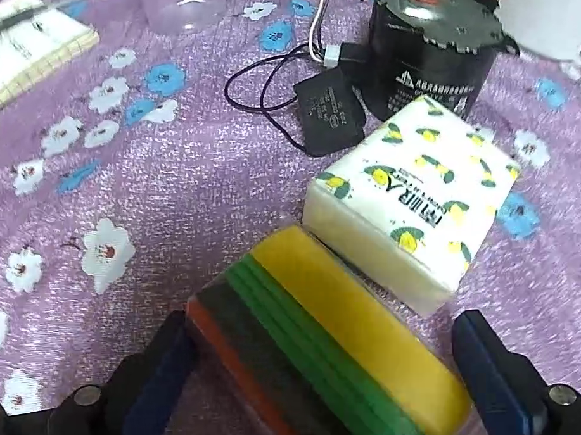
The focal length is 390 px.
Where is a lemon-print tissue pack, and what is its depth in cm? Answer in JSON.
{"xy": [408, 205], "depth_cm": 11.2}
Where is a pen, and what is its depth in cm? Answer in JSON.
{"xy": [11, 22], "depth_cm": 21.5}
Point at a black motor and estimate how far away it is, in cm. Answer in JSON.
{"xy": [437, 39], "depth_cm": 13.3}
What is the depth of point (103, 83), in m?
0.180
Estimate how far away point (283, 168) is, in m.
0.153
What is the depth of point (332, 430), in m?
0.084
